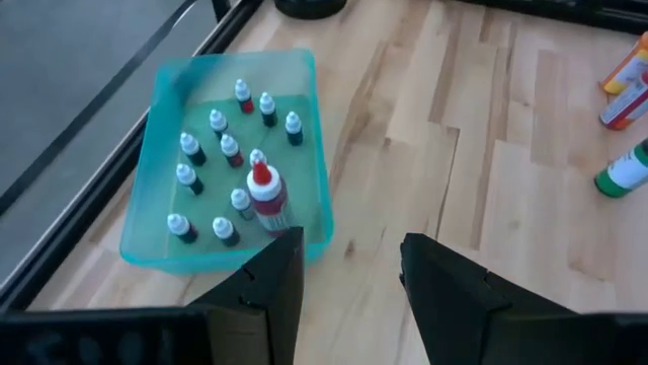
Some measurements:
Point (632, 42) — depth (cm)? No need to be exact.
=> Approx. 50 centimeters.
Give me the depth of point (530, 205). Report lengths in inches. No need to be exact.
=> Approx. 14 inches.
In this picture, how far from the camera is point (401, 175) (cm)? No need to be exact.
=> Approx. 39 centimeters.
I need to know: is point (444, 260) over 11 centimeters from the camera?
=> No.
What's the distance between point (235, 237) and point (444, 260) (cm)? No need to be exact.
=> Approx. 28 centimeters.
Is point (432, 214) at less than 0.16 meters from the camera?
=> No.
